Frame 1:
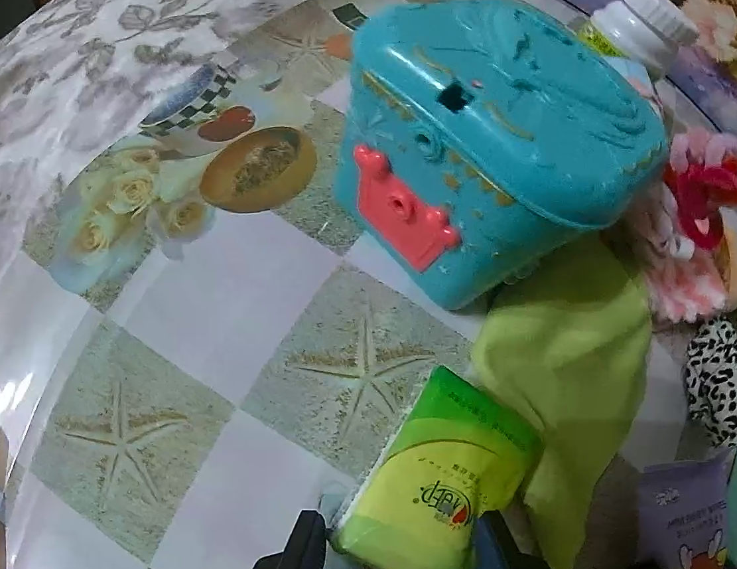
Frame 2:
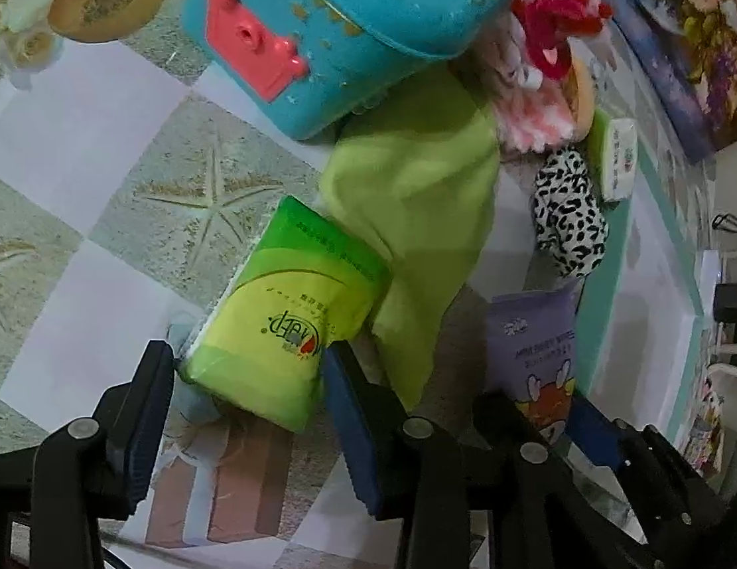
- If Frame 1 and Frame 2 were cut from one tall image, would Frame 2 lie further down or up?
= down
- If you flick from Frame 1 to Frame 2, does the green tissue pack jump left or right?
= left
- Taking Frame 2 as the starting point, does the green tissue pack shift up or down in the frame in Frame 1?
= down
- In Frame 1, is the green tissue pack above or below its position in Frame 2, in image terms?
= below
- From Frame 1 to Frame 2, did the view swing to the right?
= yes
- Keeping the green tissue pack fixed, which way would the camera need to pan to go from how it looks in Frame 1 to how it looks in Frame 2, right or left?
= right
